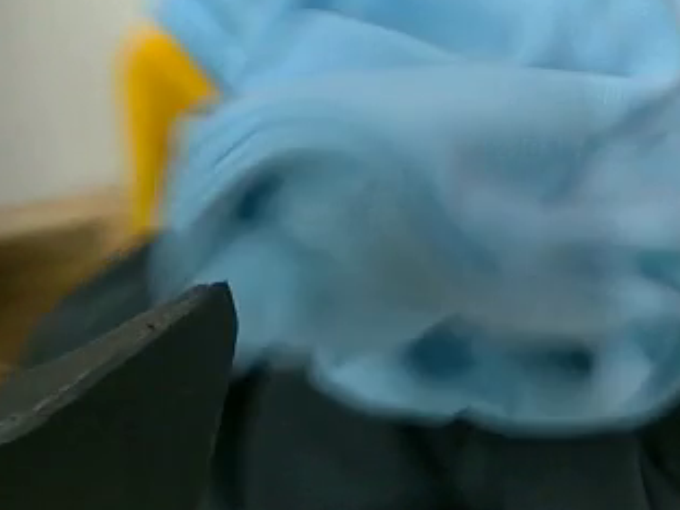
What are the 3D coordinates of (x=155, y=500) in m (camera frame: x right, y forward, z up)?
(-0.025, 0.123, -0.034)

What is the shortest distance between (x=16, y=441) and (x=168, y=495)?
4.4 centimetres

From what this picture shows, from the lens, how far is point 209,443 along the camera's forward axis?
0.486 ft

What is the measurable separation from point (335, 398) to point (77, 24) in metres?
0.352

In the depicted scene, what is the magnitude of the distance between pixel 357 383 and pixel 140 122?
0.695ft

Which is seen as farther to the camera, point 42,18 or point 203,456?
point 42,18

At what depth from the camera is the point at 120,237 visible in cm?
38.7

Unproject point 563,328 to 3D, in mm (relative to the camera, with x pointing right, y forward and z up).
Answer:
(56, 209, -18)

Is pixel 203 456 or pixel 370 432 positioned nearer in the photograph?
pixel 203 456

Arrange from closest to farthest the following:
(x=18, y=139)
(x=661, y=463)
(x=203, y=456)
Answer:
(x=203, y=456), (x=661, y=463), (x=18, y=139)

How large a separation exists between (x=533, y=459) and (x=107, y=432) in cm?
13.6

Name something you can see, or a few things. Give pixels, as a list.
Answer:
- light blue shorts (489, 126)

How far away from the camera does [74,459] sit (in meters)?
0.100

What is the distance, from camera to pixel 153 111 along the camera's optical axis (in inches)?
15.76

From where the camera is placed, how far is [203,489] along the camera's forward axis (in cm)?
14.3

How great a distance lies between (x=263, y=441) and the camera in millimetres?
230

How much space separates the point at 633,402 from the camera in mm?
207

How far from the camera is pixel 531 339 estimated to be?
0.213 meters
